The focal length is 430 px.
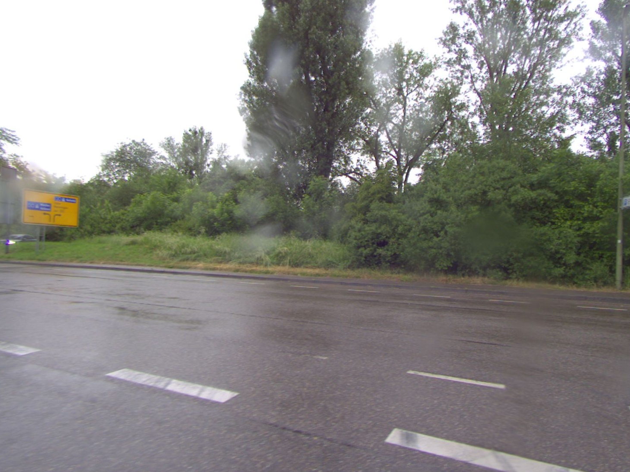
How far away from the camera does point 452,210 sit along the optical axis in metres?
15.5

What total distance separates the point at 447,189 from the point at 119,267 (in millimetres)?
14289

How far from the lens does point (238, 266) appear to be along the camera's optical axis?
18199mm

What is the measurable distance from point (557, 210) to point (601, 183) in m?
1.53

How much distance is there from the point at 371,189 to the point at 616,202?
9.08 m

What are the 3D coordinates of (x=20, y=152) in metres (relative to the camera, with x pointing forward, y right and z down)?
(40.81, -28.19, -7.68)

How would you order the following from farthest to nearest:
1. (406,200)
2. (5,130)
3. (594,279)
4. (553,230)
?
(5,130) → (406,200) → (553,230) → (594,279)

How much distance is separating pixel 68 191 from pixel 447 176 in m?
30.0

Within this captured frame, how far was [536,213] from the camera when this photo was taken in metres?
15.1

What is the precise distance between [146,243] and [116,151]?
37530 millimetres

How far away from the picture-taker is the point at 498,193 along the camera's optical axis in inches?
590

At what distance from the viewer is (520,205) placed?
15350mm

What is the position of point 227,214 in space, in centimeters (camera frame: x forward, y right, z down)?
(2598, -534, -127)

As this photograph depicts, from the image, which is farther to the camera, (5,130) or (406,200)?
(5,130)

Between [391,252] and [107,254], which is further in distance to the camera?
[107,254]

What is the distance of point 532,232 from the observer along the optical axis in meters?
14.5

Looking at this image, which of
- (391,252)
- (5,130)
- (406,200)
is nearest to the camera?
(391,252)

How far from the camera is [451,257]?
1502 centimetres

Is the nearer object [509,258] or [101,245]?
[509,258]

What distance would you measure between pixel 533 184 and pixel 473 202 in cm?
247

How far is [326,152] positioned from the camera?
30248 mm

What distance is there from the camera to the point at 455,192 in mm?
16703

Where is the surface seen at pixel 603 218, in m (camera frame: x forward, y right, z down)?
(13.17, 8.90, -0.51)
